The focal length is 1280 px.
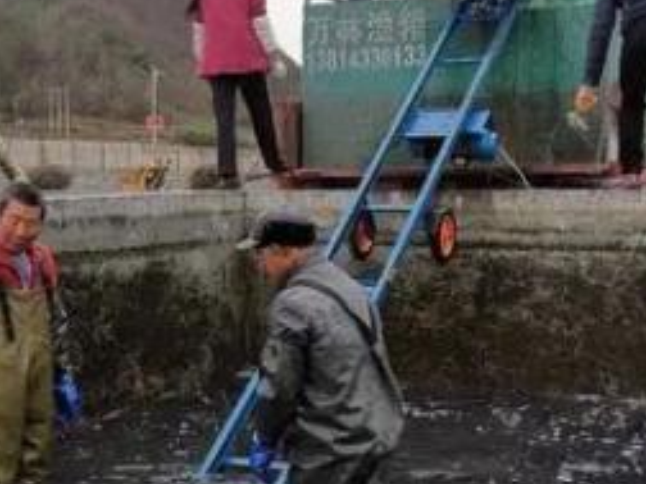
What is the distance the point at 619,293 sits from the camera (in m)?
9.78

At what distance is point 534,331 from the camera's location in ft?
32.9

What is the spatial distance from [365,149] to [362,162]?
0.11 metres

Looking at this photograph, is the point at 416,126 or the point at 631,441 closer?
the point at 631,441

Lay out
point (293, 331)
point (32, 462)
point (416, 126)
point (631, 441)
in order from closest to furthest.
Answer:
point (293, 331) < point (32, 462) < point (631, 441) < point (416, 126)

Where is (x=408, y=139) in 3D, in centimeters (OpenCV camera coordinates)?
(67, -80, 1012)

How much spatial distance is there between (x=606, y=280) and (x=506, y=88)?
5.89 ft

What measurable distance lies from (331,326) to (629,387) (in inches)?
180

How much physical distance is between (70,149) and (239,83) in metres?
52.3

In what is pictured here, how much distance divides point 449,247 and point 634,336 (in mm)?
1542

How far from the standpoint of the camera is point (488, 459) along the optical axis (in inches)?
312

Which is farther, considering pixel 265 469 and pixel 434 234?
pixel 434 234

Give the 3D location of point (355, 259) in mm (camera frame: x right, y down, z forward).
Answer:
(246, 141, 9934)

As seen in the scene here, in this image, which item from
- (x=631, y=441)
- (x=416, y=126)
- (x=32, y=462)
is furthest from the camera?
(x=416, y=126)

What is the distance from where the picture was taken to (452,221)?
9.65 metres

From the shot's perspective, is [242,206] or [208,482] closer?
[208,482]

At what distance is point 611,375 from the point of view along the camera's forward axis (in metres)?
9.74

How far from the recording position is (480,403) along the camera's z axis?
9654 millimetres

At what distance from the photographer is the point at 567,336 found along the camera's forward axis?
32.5ft

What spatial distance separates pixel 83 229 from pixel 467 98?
9.92 feet

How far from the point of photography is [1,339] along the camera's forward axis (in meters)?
6.71

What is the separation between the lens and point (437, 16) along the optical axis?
10640 millimetres

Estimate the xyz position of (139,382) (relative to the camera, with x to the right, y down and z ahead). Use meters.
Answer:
(-1.39, 1.07, 9.61)
